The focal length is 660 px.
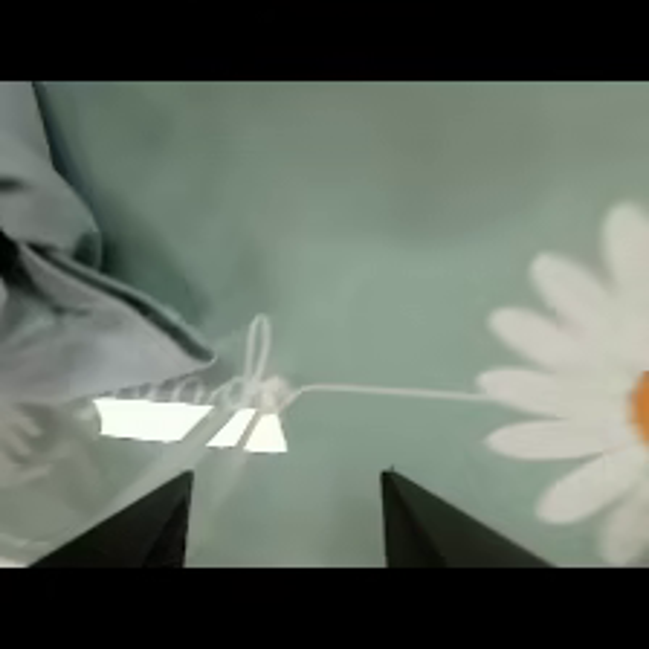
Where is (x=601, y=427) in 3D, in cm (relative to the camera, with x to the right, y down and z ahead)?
(9.3, 1.9, 19.3)

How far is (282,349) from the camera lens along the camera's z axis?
0.231 metres

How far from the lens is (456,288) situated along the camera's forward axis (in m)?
0.195

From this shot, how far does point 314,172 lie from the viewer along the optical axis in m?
0.198

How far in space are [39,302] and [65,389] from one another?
0.042 m

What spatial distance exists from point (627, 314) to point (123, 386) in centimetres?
18.6

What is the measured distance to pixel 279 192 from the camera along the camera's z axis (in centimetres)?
20.5

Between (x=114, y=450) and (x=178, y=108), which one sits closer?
(x=178, y=108)

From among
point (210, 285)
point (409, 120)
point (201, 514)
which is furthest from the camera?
point (201, 514)

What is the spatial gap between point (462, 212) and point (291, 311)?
0.065m

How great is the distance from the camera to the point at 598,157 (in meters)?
0.167

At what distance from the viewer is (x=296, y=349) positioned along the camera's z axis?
228 mm

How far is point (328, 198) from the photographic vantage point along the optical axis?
0.654 ft

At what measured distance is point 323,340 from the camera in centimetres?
22.2

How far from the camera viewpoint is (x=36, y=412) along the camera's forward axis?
30.8 centimetres

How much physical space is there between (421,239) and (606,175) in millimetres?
50

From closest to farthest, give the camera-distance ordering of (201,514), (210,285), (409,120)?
(409,120) → (210,285) → (201,514)

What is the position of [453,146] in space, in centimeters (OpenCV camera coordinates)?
(4.6, -5.8, 18.0)

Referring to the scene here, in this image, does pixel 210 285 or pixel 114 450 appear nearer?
pixel 210 285

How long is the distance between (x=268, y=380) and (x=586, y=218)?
116 mm

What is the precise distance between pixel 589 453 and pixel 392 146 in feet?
0.352

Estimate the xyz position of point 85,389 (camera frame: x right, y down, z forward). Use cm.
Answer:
(-8.4, 1.2, 28.3)

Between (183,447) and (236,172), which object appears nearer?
(236,172)
